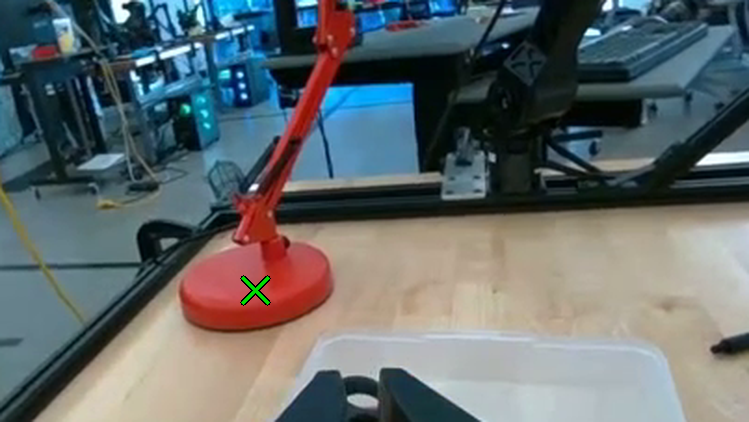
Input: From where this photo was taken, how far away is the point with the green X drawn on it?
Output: around 55.1 cm
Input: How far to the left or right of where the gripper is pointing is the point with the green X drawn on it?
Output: 5.3 cm left
